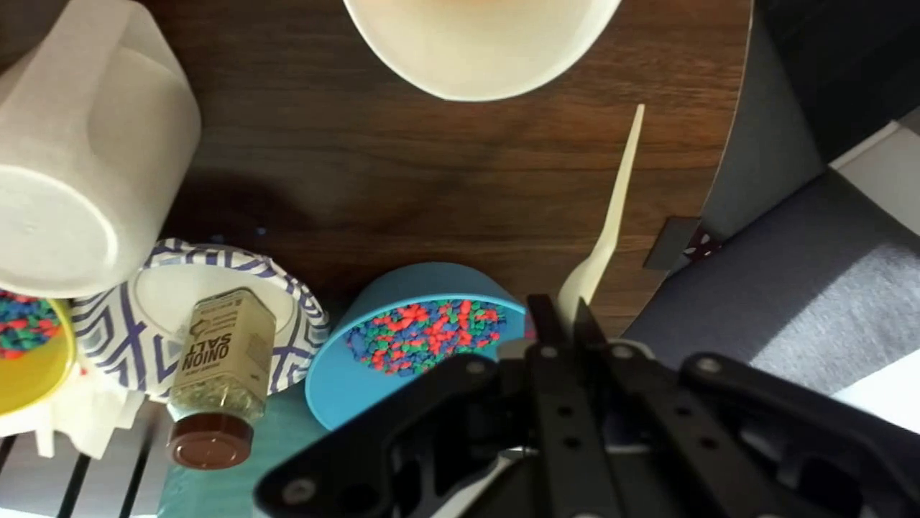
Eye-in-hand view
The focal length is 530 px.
Q: To get the salt jar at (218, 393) centred in the shot as soon as possible, should the camera turn right or left?
A: Left.
Q: Which side of centre would the salt jar appear on in a copy of this photo wrongly mirrored left-to-right twice, right or left?
A: Left.
